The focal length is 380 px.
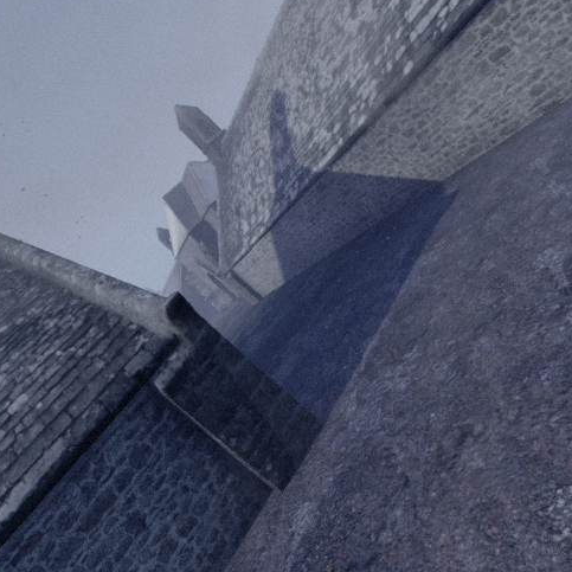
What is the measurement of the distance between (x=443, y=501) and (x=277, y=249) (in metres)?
16.6

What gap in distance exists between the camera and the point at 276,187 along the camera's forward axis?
1744cm

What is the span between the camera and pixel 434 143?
10.9 meters

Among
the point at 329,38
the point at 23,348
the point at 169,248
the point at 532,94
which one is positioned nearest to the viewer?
the point at 23,348

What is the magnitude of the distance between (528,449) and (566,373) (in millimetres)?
825

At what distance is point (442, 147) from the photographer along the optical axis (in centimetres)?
1089

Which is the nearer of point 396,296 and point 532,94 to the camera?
point 396,296

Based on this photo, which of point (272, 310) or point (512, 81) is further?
point (272, 310)

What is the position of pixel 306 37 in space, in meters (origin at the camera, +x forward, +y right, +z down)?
(15.10, 0.77, -9.85)

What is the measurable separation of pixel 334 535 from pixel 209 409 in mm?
2414

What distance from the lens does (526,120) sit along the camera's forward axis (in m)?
9.28

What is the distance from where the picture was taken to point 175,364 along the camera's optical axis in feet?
18.8

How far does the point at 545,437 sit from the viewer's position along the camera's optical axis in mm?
3331

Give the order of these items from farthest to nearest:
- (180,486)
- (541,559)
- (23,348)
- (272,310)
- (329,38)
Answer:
(272,310) → (329,38) → (23,348) → (180,486) → (541,559)

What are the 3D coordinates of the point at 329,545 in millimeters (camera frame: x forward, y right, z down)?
(4317, 489, 2946)

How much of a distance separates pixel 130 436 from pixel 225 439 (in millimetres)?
1398

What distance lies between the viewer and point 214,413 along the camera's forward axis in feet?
18.8

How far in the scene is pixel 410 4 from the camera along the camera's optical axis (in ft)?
32.1

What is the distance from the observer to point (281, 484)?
5.90 metres

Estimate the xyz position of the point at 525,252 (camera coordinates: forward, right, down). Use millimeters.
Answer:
(5556, 3394, -472)

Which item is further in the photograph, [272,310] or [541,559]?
[272,310]

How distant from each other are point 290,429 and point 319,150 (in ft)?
35.0

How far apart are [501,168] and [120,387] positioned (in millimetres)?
8844
